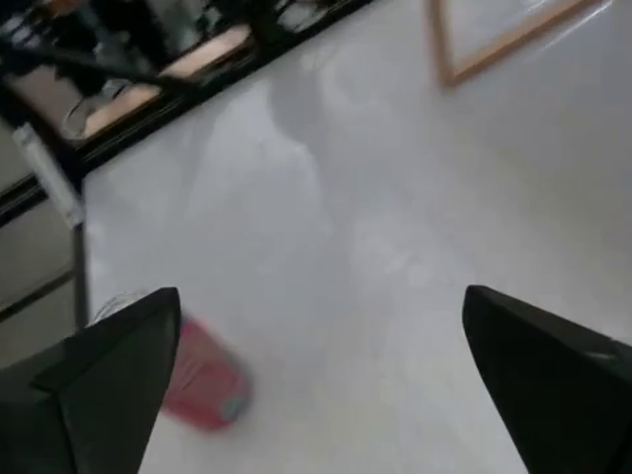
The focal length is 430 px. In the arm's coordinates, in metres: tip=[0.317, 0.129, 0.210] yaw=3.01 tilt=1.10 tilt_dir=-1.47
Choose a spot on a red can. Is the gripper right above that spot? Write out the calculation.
Red can: at (199, 375)
Going straight down, the gripper lands at: (449, 473)
Offset right in the image ≈ -0.135 m
Offset up in the image ≈ 0.054 m
Image right, in the arm's axes = (cos(yaw), sin(yaw)) = (cos(3.01), sin(3.01)) = (-0.991, 0.131)
Image up, in the arm's axes = (-sin(yaw), cos(yaw)) = (-0.131, -0.991)
Move = offset right × image right + offset up × image up = -0.135 × (-0.991, 0.131) + 0.054 × (-0.131, -0.991) = (0.127, -0.071) m
Goal = tip + move = (0.317, 0.129) + (0.127, -0.071) = (0.444, 0.058) m
Distance to move = √(0.127² + (-0.071)²) = 0.145 m
Lined up (within 0.02 m)? 0.145 ≥ 0.02, so no
